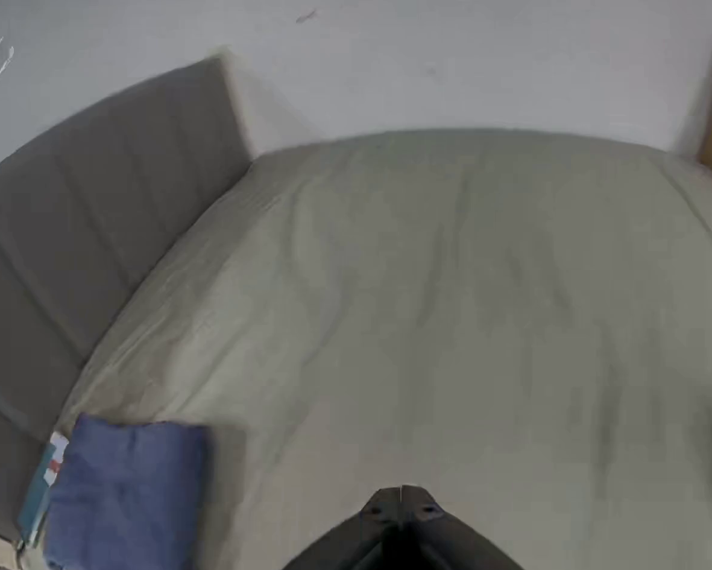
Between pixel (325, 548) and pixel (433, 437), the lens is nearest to pixel (325, 548).
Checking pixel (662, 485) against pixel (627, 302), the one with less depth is pixel (662, 485).
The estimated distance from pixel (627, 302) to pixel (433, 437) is 11.7 inches.
